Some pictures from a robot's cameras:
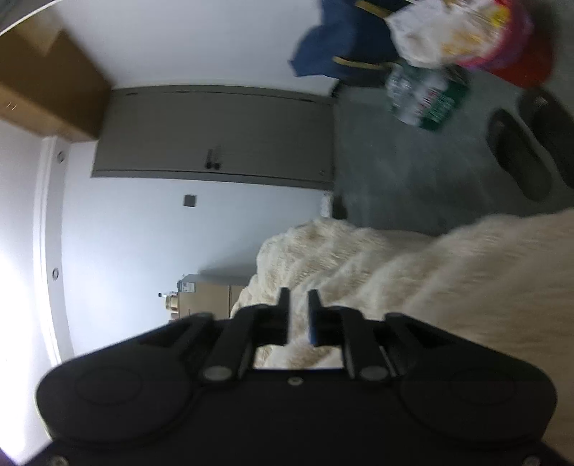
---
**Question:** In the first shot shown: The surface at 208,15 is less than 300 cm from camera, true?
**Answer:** yes

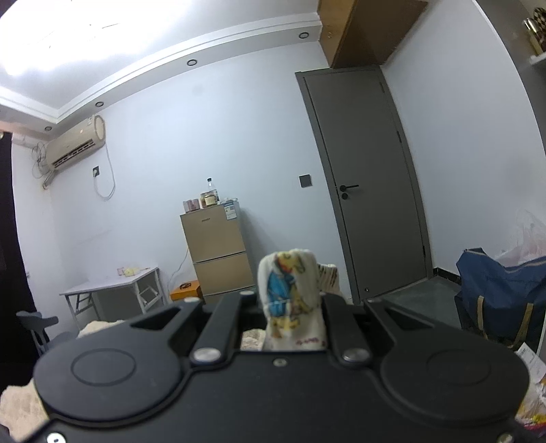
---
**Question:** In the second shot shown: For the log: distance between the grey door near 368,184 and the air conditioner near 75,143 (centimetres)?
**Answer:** roughly 309.0 cm

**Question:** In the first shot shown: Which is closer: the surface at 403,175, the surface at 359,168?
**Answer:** the surface at 403,175

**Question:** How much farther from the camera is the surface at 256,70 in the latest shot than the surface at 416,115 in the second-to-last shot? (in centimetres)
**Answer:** 129.2 cm

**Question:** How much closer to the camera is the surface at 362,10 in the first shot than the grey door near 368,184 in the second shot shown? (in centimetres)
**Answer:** 156.2 cm

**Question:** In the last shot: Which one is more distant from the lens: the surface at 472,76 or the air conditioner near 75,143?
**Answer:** the air conditioner near 75,143

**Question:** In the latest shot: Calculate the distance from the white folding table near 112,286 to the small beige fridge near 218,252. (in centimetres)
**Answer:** roughly 100.0 cm

